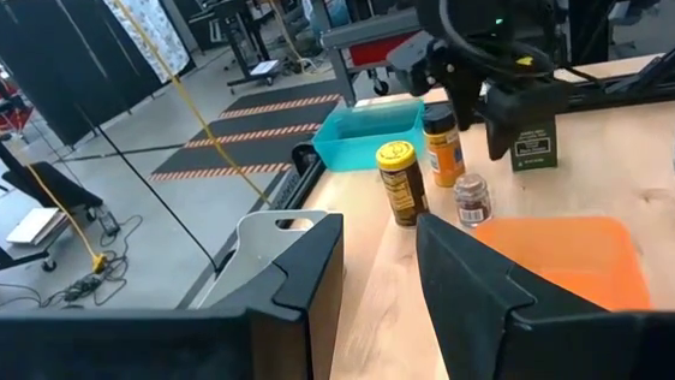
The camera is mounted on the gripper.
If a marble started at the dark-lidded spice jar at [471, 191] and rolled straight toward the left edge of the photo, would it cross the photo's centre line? Yes.
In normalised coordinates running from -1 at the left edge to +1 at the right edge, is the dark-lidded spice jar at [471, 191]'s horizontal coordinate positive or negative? Positive.
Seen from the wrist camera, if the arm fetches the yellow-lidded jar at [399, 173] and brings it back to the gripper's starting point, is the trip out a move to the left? No.
